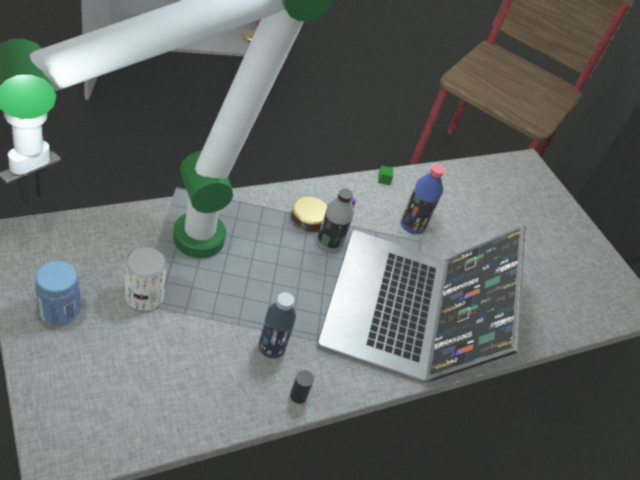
The camera's distance to the cylinder at column 301, row 386 comes out to 129 cm.
From where the picture was taken, the bottle at column 336, row 222 is about 152 cm away.
Along the camera's viewing axis, the can at column 145, row 278 is 131 cm out.
Depth-wise, of the spot at column 359, row 461 and the laptop at column 426, row 306, the nearer is the laptop at column 426, row 306.
Of the two, the spot at column 3, row 292 and the spot at column 86, row 57, the farther is the spot at column 3, row 292.
